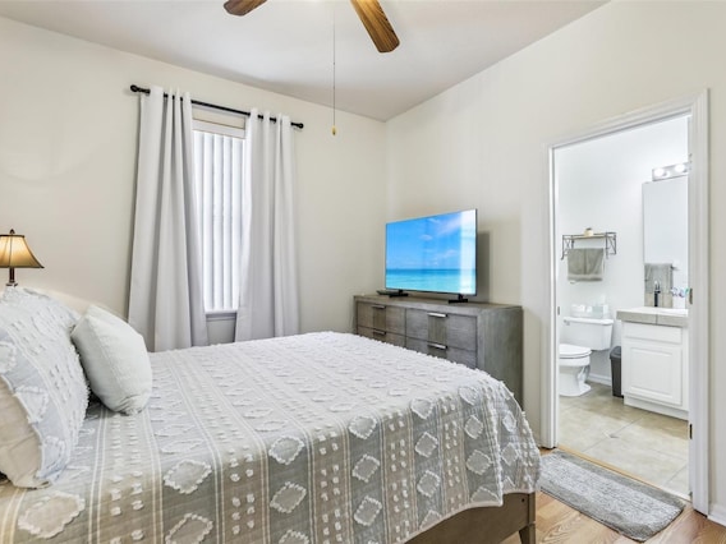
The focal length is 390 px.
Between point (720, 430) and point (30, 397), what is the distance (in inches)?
108

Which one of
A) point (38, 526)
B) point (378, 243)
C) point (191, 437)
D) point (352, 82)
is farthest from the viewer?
point (378, 243)

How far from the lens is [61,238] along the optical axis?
107 inches

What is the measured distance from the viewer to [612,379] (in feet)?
11.9

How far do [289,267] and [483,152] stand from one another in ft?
6.31

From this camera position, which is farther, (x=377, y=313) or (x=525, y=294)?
(x=377, y=313)

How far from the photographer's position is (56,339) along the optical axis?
1235 mm

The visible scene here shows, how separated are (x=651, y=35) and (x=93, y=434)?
313cm

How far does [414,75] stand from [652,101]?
1.75m

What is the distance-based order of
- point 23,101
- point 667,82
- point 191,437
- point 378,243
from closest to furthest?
point 191,437 < point 667,82 < point 23,101 < point 378,243

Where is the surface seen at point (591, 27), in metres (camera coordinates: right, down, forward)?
(1.42, -1.52, 2.35)

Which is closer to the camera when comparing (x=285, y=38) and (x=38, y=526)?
(x=38, y=526)

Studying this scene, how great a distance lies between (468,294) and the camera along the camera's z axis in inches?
114

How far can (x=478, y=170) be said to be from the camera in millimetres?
3157

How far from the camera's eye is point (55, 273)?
2.70m

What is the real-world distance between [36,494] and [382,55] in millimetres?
3047

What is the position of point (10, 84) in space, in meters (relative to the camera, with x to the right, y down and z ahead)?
(-2.27, -1.21, 2.57)

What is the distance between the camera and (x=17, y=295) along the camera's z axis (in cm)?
147

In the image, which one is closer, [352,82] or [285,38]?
[285,38]

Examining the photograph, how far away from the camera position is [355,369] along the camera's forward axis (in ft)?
5.96

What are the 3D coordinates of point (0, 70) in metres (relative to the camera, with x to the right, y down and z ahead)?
(-2.31, -1.29, 2.54)

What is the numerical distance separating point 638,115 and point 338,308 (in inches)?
111

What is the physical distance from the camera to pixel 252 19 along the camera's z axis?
2495mm
